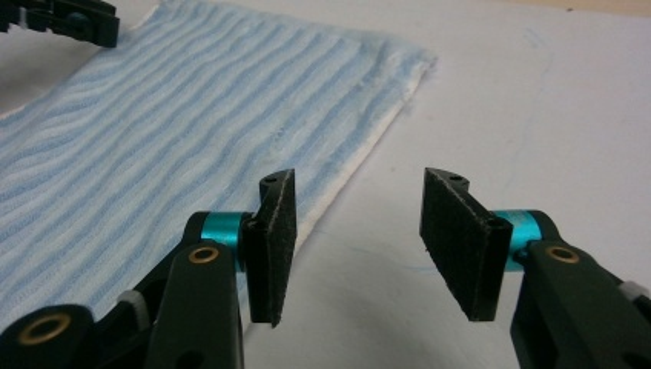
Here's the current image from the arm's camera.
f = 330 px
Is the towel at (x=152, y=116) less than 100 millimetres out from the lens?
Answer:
No.
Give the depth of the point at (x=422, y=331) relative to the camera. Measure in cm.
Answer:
Roughly 11.6 centimetres.
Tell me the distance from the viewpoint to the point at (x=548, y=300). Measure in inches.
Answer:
Roughly 2.3 inches.
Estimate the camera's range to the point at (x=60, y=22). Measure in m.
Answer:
Roughly 0.243 metres.
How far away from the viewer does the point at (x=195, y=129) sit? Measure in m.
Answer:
Roughly 0.201 metres.
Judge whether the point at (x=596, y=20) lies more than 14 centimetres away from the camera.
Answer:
Yes.
